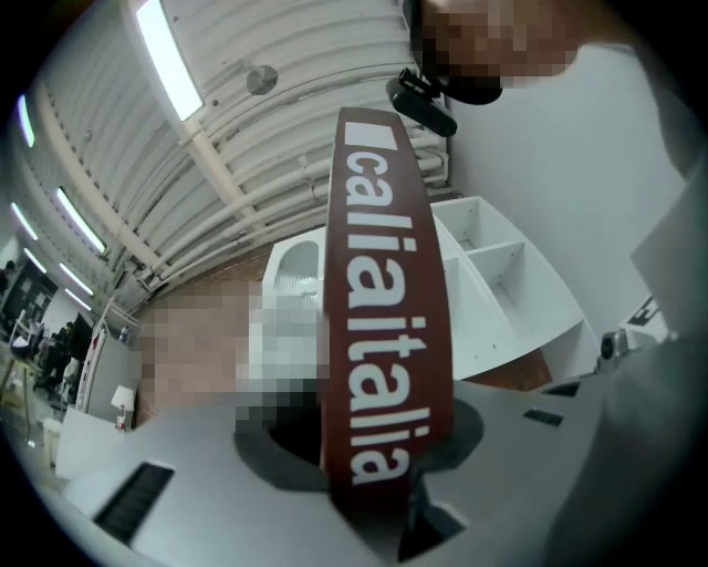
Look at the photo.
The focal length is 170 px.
Q: Identify the one closer to the camera: point (272,158) or point (454,312).
A: Point (454,312)
Q: Depth estimate for point (325,174), please.
A: Around 103.0cm
Q: What distance separates point (261,259) from the camera?
A: Around 129.7cm
Q: Tell me how far into the scene point (447,151) sits, measured from the camera.
A: Around 109.2cm
Q: Find the distance between point (229,176) and the camera.
A: Around 115.5cm
Q: Point (261,259) is how far from point (325,174)?
A: Around 84.9cm
